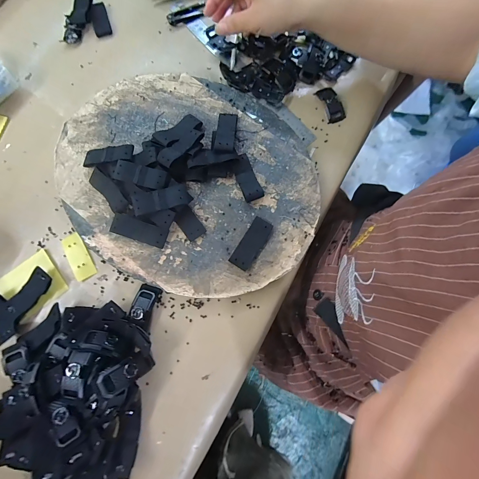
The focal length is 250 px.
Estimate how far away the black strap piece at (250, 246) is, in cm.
31.2
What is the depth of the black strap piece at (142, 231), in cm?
31.4
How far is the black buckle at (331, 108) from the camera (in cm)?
36.3
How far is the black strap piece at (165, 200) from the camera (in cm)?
30.4
